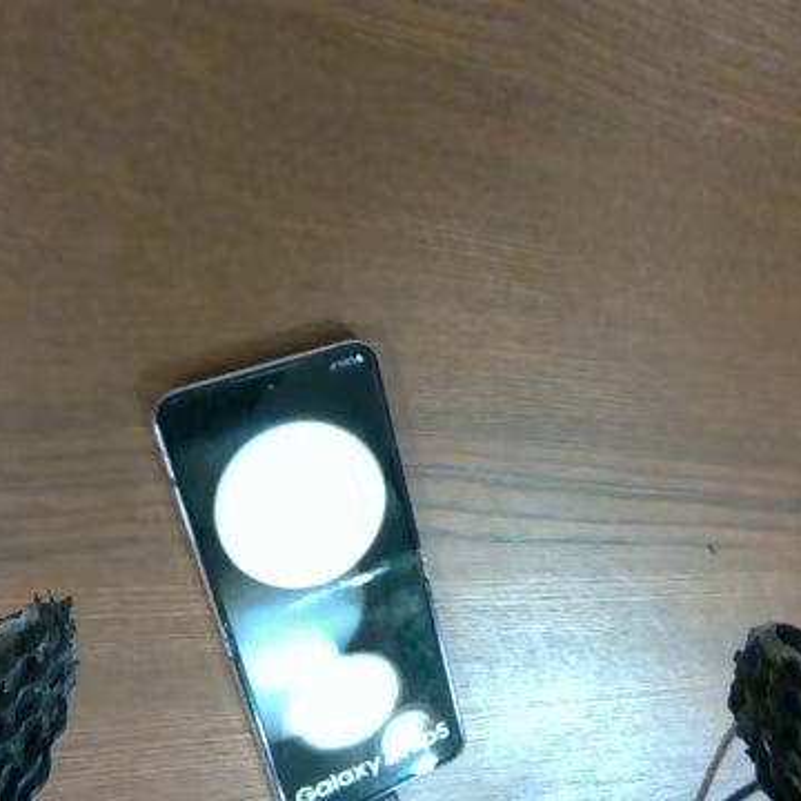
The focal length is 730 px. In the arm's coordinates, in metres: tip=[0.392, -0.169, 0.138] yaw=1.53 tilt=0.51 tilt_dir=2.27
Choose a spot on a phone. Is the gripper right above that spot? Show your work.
Phone: pixel (272, 432)
Spot straight below the gripper: (244, 457)
Gap right in the image ≈ 0.010 m
Gap up in the image ≈ 0.008 m
Image right, in the arm's axes = (cos(yaw), sin(yaw)) = (cos(1.53), sin(1.53)) = (0.041, 0.999)
Image up, in the arm's axes = (-sin(yaw), cos(yaw)) = (-0.999, 0.041)
Move = gap right × image right + gap up × image up = 0.010 × (0.041, 0.999) + 0.008 × (-0.999, 0.041) = (-0.008, 0.010) m
Target = tip + move = (0.392, -0.169) + (-0.008, 0.010) = (0.384, -0.159) m
Length of the move = √((-0.008)² + 0.010²) = 0.013 m
Lined up (within 0.02 m)? 0.013 < 0.02, so yes
